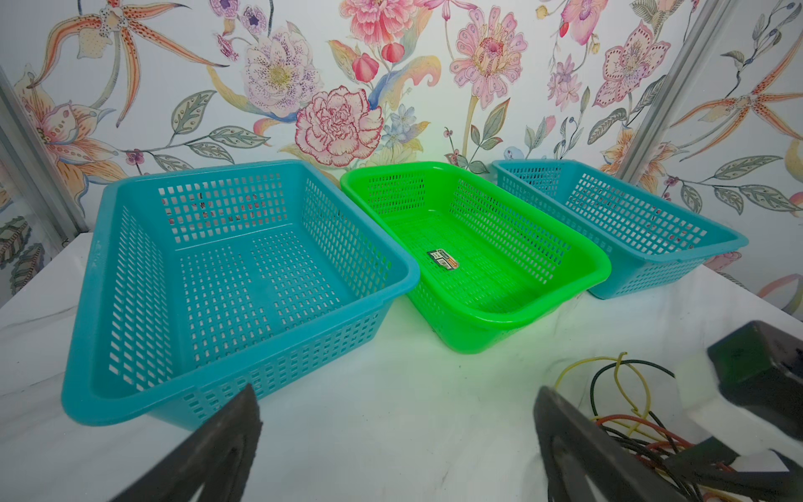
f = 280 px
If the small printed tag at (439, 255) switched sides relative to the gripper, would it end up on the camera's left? yes
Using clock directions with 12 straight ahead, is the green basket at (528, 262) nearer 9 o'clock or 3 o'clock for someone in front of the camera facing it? 9 o'clock
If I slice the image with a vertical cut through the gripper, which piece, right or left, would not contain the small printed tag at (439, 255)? left
